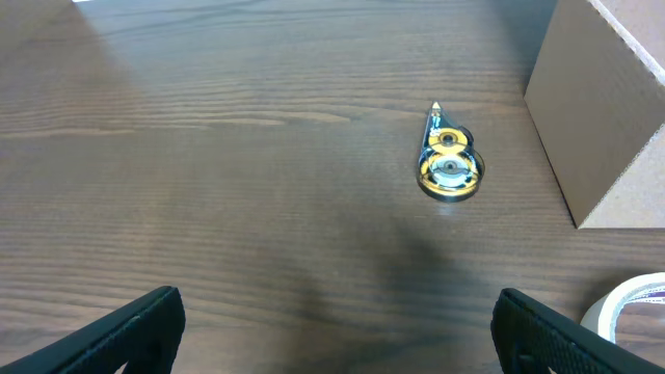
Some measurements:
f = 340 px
Prompt: Distance of the dispenser @ (448, 165) from the gripper fingertips (centimetres)? Just the number.
Response: 17.9

Prompt: What's the image-vertical offset of the container @ (602, 114) from the gripper's line in the wrist camera (centimetres)? Just the number. Count up as positive.
Response: +2.8

Prompt: The container @ (602, 114), left or right of the fingertips, and how much (centimetres)? Just the number. Count left as positive.
Response: -14.4

Prompt: Find the distance between the container @ (602, 114) and the camera. In centimetres, please. Just the number.
Response: 17.9

